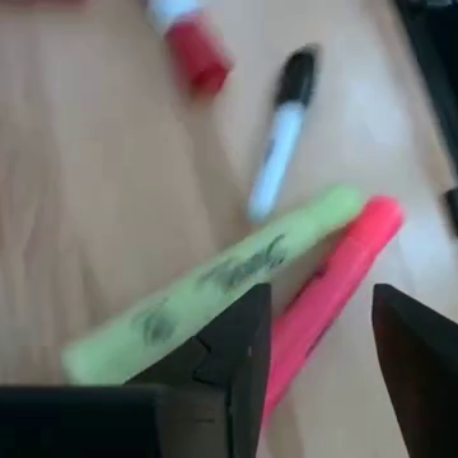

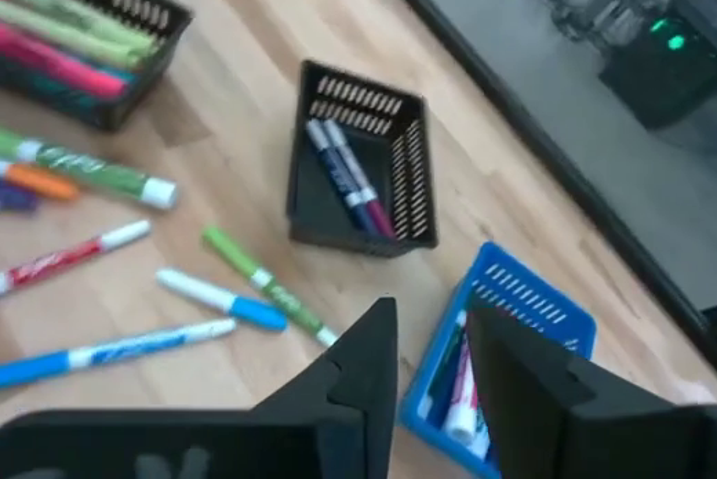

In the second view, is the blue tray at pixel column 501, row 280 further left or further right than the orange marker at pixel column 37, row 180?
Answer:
Right
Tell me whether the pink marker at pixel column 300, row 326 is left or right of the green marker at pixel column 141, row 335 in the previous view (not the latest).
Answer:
Right
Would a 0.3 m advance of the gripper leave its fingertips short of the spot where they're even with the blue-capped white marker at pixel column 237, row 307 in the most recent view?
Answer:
No
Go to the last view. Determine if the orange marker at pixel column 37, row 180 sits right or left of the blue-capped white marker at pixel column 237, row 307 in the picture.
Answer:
Left
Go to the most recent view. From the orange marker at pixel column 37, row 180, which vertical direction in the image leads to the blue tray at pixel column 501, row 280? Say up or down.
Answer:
Down
